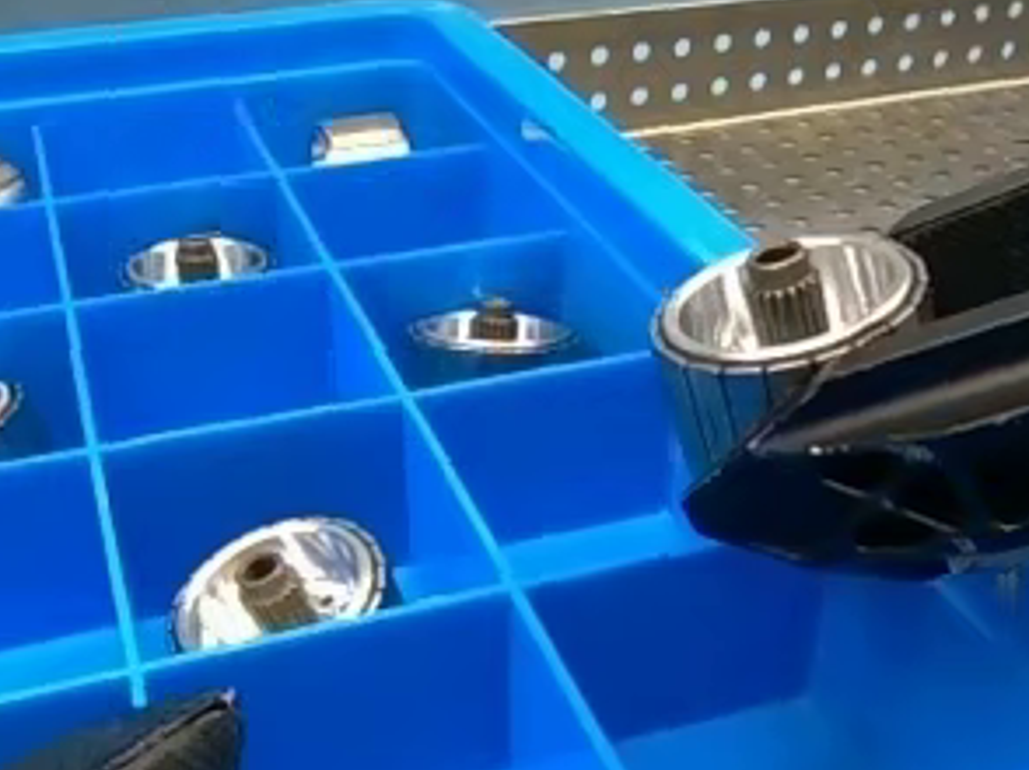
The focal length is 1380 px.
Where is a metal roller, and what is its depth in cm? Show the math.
Pixel: (747, 327)
Opposite edges: (669, 396), (883, 238)
Apparent size = √((883 - 669)² + (396 - 238)²) = 266 px
Actual size ≈ 3.6 cm
Distance from the camera = focal length · actual size / apparent size = 1380 · 3.6 / 266 = 18.7 cm
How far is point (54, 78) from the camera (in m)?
0.341
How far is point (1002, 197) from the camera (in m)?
0.178
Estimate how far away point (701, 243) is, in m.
0.253
